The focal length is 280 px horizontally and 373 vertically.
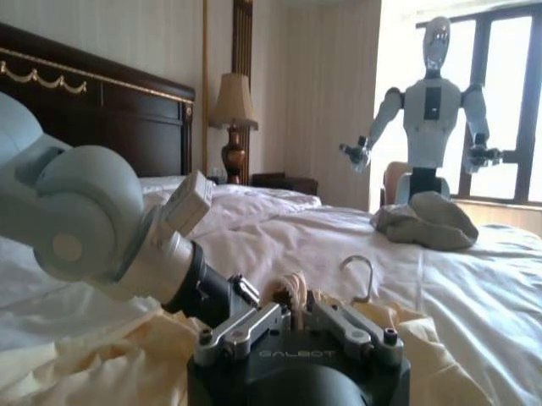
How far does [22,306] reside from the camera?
1.675 feet

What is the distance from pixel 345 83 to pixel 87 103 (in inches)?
108.89

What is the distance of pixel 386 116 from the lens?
1.721 m

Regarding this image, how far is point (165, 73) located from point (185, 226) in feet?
6.546

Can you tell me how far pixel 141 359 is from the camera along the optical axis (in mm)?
337

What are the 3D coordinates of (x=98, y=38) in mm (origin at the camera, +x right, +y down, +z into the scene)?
(-1011, -740, 1576)

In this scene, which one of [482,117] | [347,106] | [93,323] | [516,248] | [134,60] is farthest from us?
[347,106]

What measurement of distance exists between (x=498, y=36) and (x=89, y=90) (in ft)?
15.308

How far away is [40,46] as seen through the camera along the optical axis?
1312 millimetres

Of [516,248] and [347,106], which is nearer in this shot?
[516,248]

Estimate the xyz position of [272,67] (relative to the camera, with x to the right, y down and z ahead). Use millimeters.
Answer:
(-14, -1289, 3328)

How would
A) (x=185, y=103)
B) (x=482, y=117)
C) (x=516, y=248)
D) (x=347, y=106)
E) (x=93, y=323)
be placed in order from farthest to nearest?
1. (x=347, y=106)
2. (x=185, y=103)
3. (x=482, y=117)
4. (x=516, y=248)
5. (x=93, y=323)

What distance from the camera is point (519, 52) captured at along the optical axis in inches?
138.01

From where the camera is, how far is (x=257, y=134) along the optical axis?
10.383 feet

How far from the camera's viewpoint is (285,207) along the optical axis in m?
1.350

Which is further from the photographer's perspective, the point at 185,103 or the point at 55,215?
the point at 185,103

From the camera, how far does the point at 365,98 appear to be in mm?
3281

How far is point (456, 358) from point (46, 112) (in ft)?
5.829

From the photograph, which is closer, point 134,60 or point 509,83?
point 134,60

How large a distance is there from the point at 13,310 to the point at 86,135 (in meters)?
1.267

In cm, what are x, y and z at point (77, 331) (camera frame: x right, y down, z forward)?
(-32.5, 15.3, 45.1)

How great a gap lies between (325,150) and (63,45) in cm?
274.2

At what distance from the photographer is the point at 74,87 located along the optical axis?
57.39 inches
